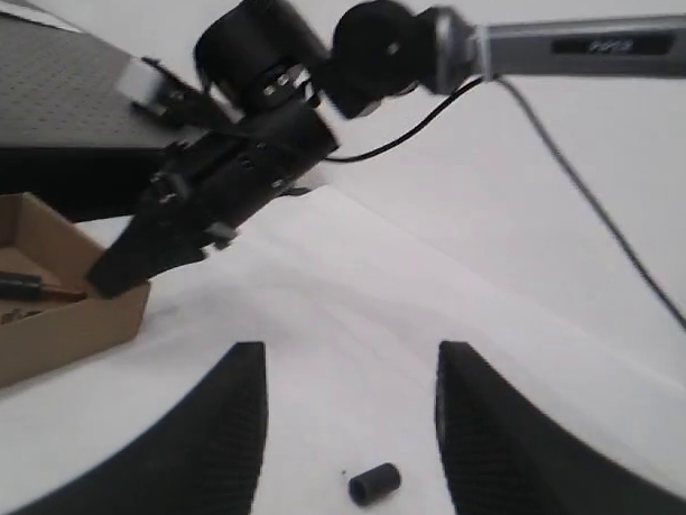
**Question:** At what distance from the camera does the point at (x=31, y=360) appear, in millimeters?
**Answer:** 343 millimeters or so.

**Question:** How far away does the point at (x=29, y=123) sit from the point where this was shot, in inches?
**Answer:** Roughly 22.3 inches.

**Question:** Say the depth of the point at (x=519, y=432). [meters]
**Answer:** Around 0.082 meters.

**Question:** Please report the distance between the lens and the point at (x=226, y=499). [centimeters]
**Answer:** About 8.8 centimeters from the camera.

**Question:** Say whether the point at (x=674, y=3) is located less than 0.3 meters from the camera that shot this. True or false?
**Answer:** false

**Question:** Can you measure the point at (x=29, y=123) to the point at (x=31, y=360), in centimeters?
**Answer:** About 32.6 centimeters, straight-line.

